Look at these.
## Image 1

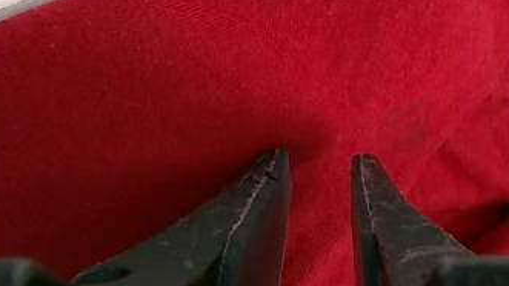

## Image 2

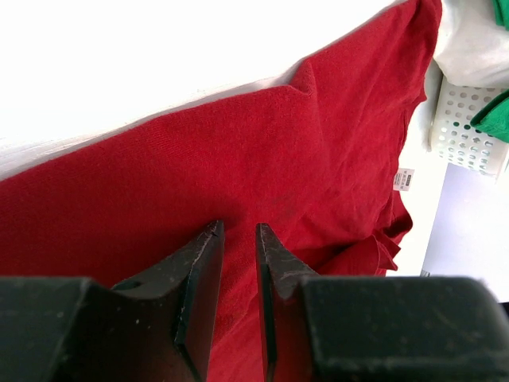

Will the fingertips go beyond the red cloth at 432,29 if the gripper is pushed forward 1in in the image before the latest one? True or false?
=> False
